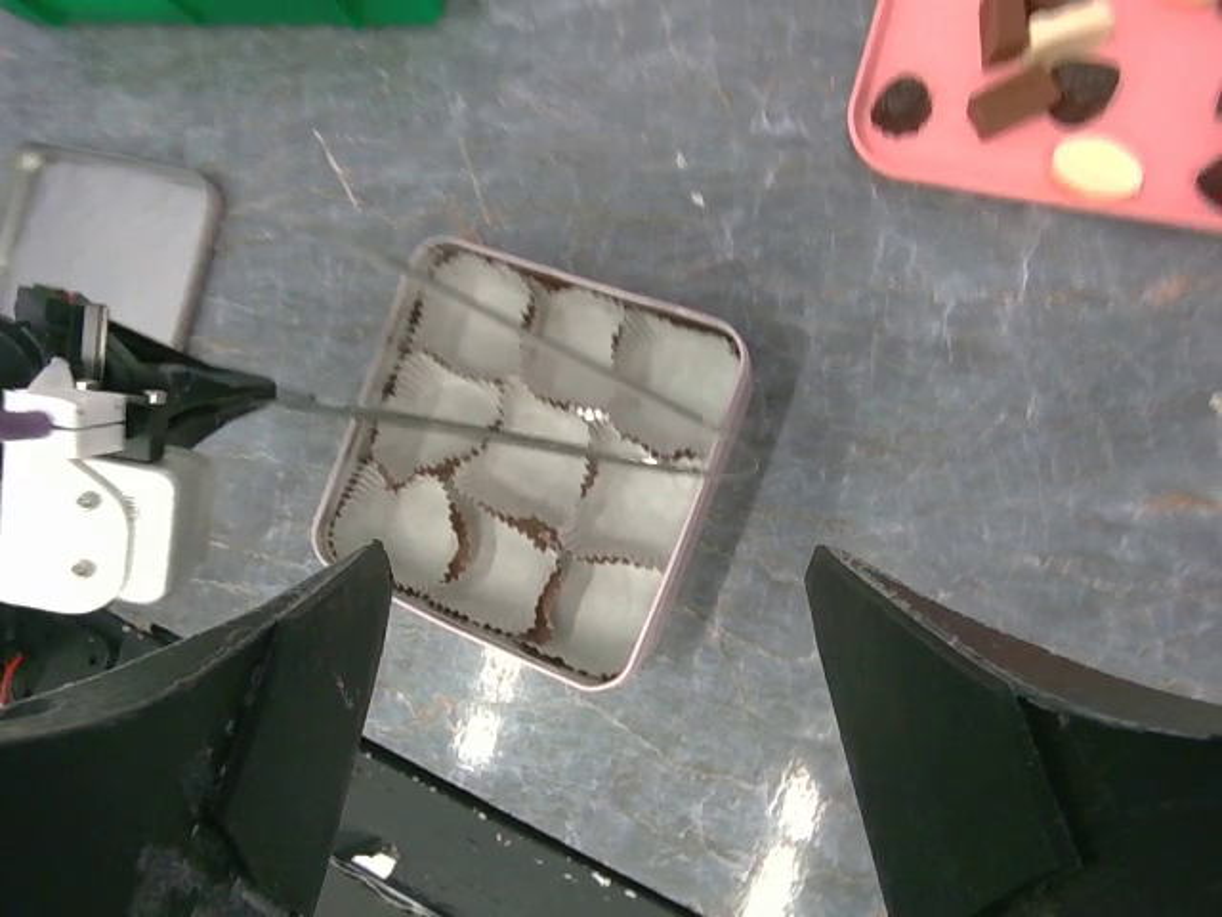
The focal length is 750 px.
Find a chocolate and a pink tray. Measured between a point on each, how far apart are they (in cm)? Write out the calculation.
Chocolate: pixel (1020, 96), depth ~ 35.3 cm
Pink tray: pixel (1165, 46), depth ~ 35.3 cm
Difference across the image ~ 7.2 cm
Depth difference = 35.3 - 35.3 = 0.0 cm
Straight-line distance = sqrt(difference across the image**2 + depth difference**2) = sqrt(7.2**2 + 0.0**2) = 7.2 cm
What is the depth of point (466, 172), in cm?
44.3
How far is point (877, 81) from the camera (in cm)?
38.5
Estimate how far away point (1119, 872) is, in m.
0.063
